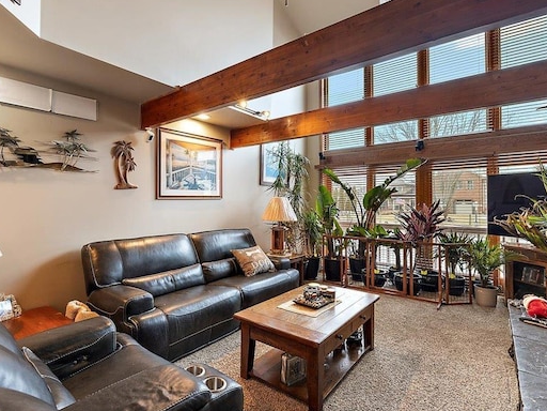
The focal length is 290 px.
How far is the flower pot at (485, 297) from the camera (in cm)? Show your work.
Edge pixels: (474, 294), (497, 294)
Actual span ≈ 30.8 cm
Span in pixels = 497 - 474 = 23 px
Depth = focal length * actual span / span in pixels = 290 * 30.8 / 23 = 388.3 cm
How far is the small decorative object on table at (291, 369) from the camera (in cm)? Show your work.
Edge pixels: (288, 353), (288, 386)
Actual span ≈ 24.5 cm
Span in pixels = 386 - 353 = 33 px
Depth = focal length * actual span / span in pixels = 290 * 24.5 / 33 = 215.3 cm
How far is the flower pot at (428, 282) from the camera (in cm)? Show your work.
Edge pixels: (429, 270), (429, 292)
Actual span ≈ 32.8 cm
Span in pixels = 292 - 270 = 22 px
Depth = focal length * actual span / span in pixels = 290 * 32.8 / 22 = 432.4 cm
